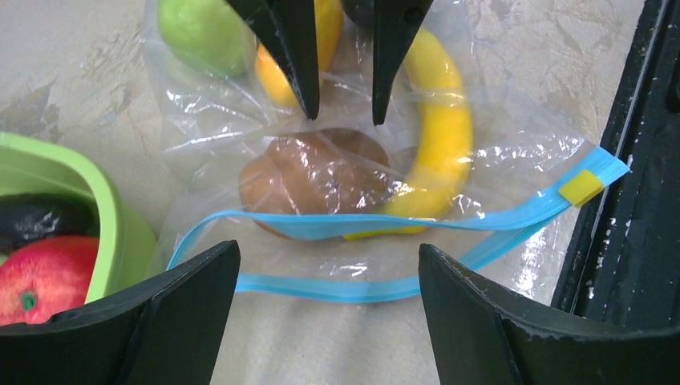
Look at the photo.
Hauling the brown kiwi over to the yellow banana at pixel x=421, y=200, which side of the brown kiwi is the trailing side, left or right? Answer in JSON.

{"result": "left"}

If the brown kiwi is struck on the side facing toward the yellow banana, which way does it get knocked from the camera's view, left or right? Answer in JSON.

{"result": "left"}

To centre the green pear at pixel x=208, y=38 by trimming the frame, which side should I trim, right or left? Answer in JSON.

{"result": "right"}

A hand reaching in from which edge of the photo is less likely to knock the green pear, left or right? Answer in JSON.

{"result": "right"}

